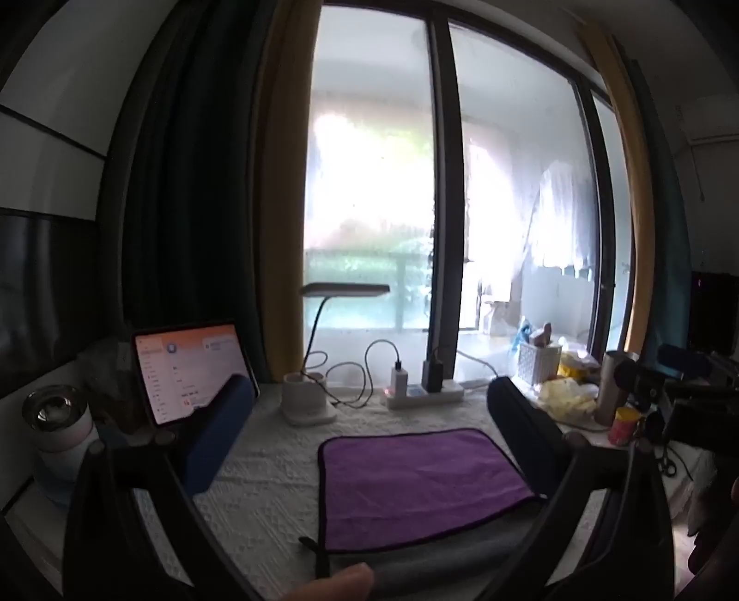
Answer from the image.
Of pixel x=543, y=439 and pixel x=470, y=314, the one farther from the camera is pixel x=470, y=314.
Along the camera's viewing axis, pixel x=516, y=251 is 852 mm out.
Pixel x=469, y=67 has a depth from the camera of 716 mm.
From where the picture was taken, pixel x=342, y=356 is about 784 mm away.
